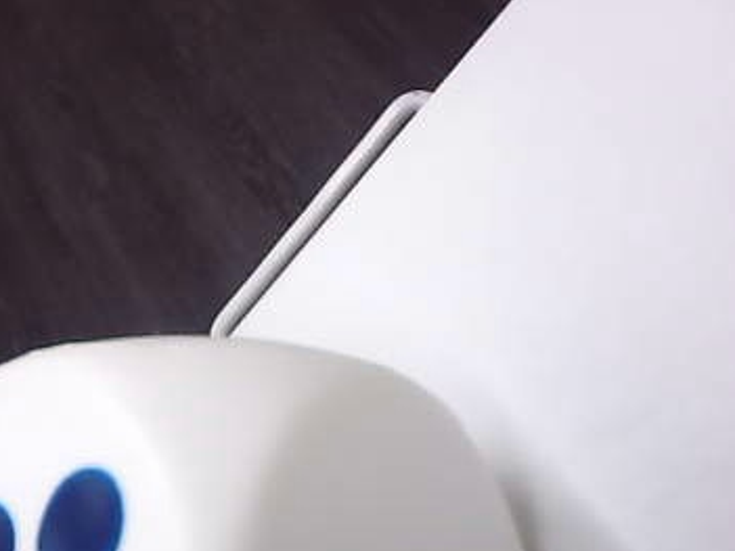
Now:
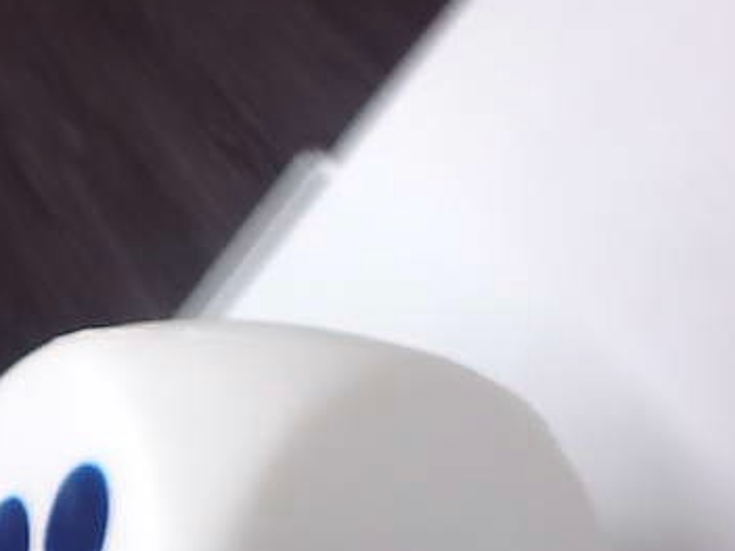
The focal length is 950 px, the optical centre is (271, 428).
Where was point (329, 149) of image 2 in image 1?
hidden
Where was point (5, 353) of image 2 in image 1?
hidden
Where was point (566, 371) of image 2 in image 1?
out of view
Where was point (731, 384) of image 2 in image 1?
out of view
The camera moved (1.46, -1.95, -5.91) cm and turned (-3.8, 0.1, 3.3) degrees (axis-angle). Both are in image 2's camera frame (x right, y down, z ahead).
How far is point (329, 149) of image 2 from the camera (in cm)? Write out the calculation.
In image 1: hidden, so can't triangulate
Depth by eye ≈ 114.8 cm
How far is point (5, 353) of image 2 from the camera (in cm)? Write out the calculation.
In image 1: hidden, so can't triangulate
Depth by eye ≈ 149.6 cm
